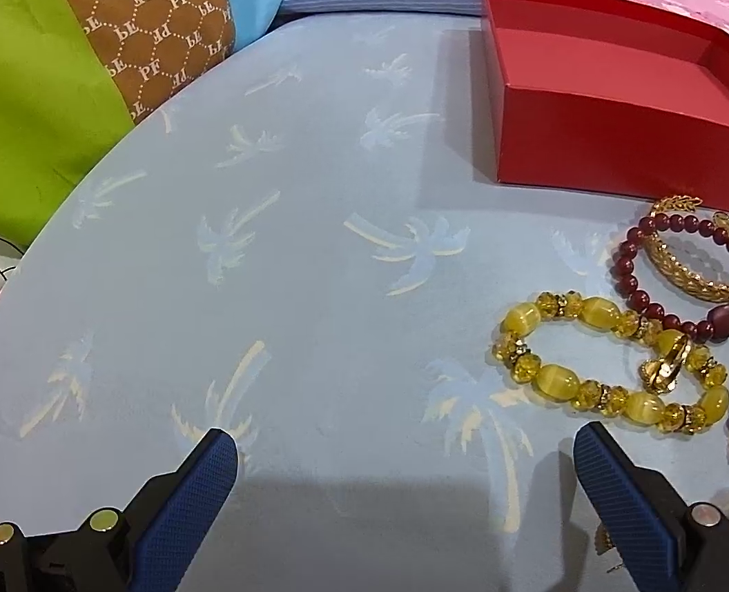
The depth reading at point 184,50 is 0.270 metres.
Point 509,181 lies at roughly 0.177 metres from the camera.
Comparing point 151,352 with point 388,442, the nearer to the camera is point 388,442.
